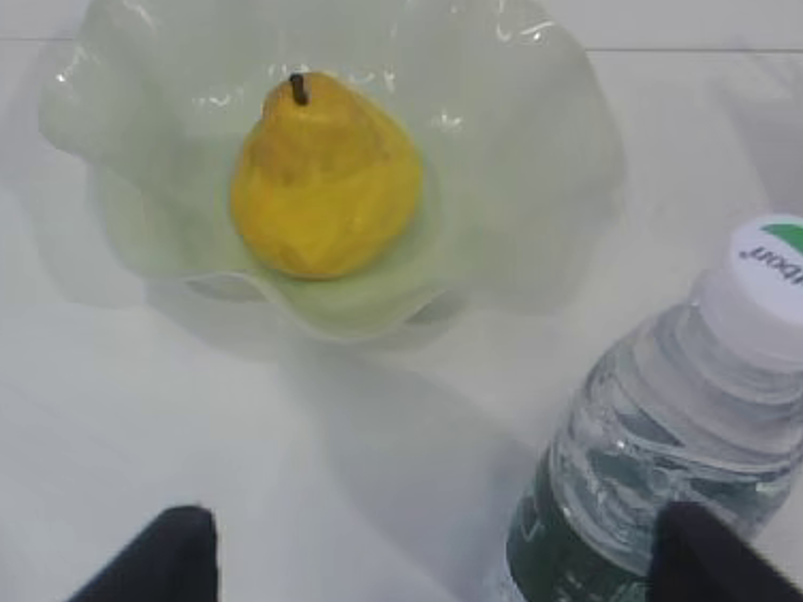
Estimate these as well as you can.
> Where would the bottle be in the camera's coordinate system (x forward, y left, z up)? Give x, y, z in mm.
(240, -64, -24)
> Measured from the camera, what are the coordinates of the yellow pear along x forward, y left, z up? Please use mm.
(370, 32, 40)
